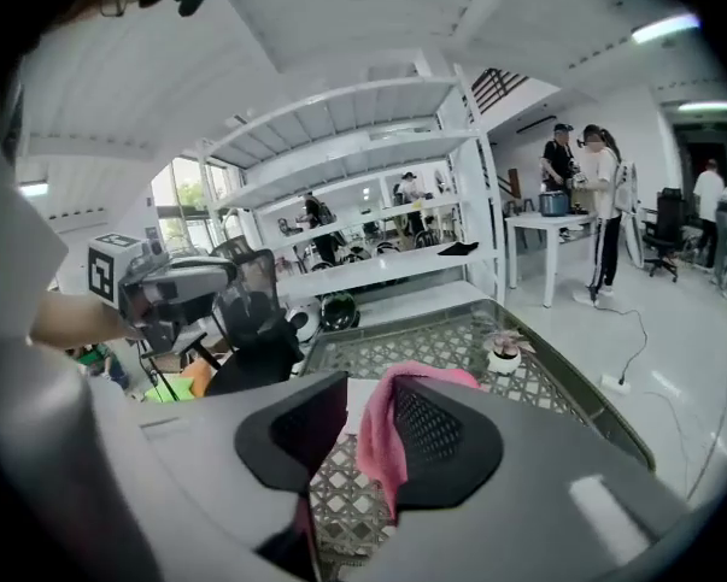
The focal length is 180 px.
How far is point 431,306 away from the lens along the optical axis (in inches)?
59.84

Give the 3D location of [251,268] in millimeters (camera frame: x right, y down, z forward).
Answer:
(-718, -142, 1059)

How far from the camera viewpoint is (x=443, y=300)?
1544 millimetres

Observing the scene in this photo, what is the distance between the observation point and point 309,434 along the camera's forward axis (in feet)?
0.251

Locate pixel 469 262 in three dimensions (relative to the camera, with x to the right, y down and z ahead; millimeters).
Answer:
(741, -200, 1150)

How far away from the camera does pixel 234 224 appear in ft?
18.269

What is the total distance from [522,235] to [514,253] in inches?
32.30

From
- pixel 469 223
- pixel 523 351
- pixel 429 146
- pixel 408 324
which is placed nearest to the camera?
pixel 523 351

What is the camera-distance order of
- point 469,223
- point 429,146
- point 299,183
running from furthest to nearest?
point 469,223, point 299,183, point 429,146

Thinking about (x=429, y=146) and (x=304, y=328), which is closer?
(x=429, y=146)

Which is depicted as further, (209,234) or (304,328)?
(209,234)

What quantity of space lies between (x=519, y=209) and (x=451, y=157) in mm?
1521

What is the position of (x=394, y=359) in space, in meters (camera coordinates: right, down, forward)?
(0.082, 0.183, 0.462)

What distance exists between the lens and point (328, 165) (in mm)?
1042

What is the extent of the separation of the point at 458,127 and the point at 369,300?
6.199ft

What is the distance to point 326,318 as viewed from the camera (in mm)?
1520

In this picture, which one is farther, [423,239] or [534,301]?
[423,239]

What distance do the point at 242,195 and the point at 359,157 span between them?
825 millimetres

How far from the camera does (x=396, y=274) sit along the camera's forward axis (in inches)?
47.90

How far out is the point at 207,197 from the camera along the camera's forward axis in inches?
38.71

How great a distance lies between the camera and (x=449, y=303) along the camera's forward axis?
4.865 feet

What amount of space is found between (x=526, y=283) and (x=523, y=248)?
1.571 feet

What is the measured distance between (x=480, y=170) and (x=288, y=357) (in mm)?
2074
